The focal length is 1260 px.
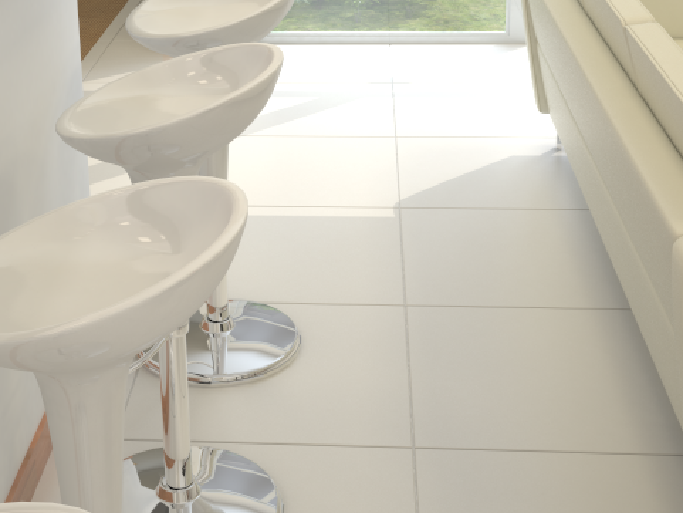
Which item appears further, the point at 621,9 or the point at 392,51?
the point at 392,51

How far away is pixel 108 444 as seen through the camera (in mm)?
1795

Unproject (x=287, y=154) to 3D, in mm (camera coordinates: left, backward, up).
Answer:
(202, -4734, 383)

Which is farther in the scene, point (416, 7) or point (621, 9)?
point (416, 7)

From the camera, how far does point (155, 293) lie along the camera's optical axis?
5.00ft

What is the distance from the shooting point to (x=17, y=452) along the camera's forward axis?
2.73 metres

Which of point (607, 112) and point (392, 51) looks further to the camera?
point (392, 51)

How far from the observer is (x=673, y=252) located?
89.8 inches

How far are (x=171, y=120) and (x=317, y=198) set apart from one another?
86.2 inches

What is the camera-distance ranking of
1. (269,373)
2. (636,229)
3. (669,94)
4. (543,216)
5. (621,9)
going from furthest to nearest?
(543,216)
(269,373)
(621,9)
(636,229)
(669,94)

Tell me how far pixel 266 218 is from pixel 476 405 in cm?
127

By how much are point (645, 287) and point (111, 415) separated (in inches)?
58.0

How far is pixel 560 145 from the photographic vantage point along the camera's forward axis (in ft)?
15.6

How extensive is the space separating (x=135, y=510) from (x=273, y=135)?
244cm

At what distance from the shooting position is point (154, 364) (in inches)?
129

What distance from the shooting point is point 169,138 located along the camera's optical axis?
2.19 m

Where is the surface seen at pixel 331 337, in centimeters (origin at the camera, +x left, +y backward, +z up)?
(3, -347, -21)

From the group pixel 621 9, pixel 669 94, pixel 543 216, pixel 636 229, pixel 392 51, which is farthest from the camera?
pixel 392 51

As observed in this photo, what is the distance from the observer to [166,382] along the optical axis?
2.61m

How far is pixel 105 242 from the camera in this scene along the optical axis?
1.87 metres

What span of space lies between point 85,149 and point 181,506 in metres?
0.85

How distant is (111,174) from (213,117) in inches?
95.9

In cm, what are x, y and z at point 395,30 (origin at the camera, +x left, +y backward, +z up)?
(-27, -610, 110)
